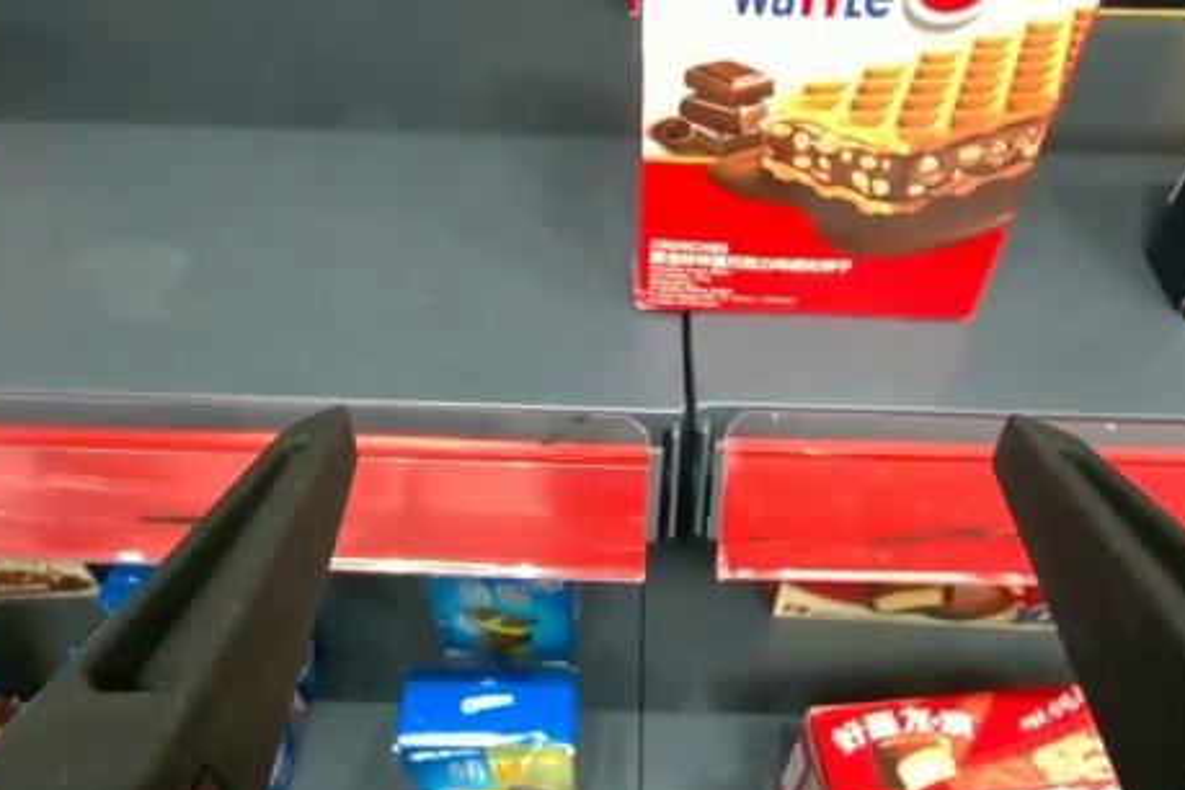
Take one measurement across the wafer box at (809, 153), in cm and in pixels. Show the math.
True span ≈ 9.6 cm
Opposite edges: (644, 148), (1037, 160)
Span in the image = √((1037 − 644)² + (160 − 148)²) = 393 px
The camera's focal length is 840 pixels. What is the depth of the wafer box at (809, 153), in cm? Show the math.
Depth = focal length × true span / span in the image = 840 × 9.6 / 393 = 20.5 cm
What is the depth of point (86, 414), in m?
0.226
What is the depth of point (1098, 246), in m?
0.268
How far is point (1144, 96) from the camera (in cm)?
33.0
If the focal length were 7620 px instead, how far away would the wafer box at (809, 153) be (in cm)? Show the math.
Depth = focal length × true span / span in the image = 7620 × 9.6 / 393 = 186.1 cm
